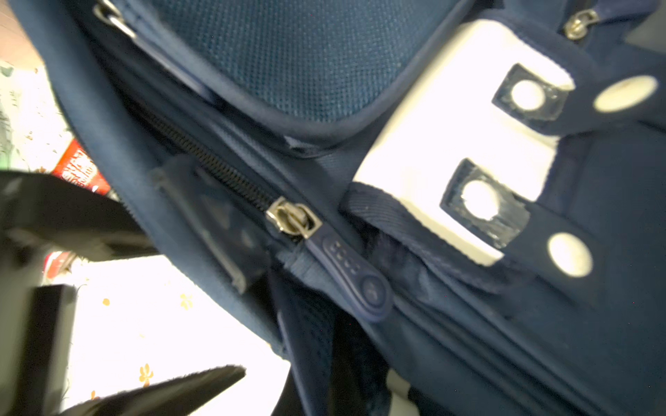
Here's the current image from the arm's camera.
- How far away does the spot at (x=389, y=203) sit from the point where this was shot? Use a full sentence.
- The spot at (x=389, y=203) appears at a camera distance of 78 mm.
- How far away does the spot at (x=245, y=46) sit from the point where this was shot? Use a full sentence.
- The spot at (x=245, y=46) appears at a camera distance of 63 mm.
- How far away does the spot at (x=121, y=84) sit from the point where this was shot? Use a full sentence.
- The spot at (x=121, y=84) appears at a camera distance of 61 mm.
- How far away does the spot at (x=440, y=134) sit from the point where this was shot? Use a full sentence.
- The spot at (x=440, y=134) appears at a camera distance of 85 mm.
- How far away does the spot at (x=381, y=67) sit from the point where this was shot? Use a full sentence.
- The spot at (x=381, y=67) appears at a camera distance of 79 mm.
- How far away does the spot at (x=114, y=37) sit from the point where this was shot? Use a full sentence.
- The spot at (x=114, y=37) appears at a camera distance of 60 mm.
